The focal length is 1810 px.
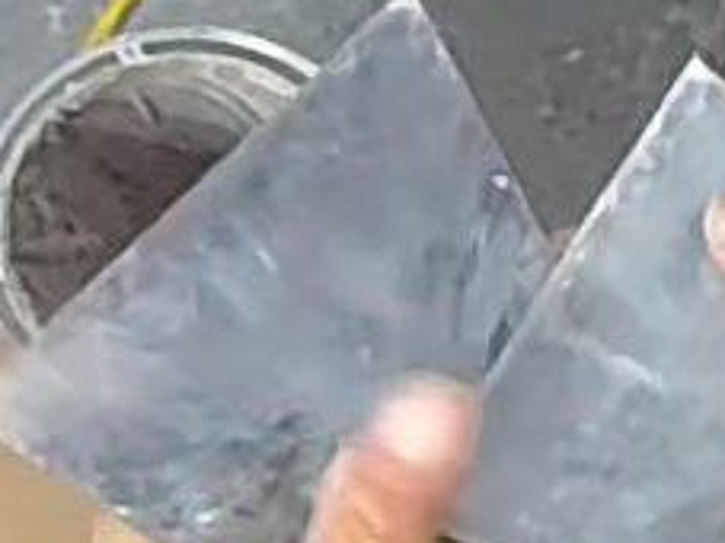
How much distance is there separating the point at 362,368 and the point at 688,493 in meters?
0.067

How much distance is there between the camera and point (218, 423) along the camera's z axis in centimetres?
32.6

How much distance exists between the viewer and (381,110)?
0.333 m

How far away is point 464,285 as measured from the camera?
1.123 ft

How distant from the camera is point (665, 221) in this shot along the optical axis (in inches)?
13.92

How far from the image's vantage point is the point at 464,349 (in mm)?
345

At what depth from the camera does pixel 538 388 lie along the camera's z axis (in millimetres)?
346

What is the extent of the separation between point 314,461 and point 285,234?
0.138ft

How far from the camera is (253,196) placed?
1.065 feet

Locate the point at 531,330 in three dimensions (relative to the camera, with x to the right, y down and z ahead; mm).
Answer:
(33, 11, 348)

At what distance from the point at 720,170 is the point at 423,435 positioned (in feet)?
0.275

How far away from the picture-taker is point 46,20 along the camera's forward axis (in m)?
1.005

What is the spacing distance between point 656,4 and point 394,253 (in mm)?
641

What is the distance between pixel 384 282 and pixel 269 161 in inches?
1.23

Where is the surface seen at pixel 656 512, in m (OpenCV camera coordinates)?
(0.056, 0.046, 0.341)

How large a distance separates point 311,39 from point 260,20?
0.117ft

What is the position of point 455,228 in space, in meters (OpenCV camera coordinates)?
(0.017, -0.008, 0.340)

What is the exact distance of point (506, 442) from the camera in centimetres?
34.4
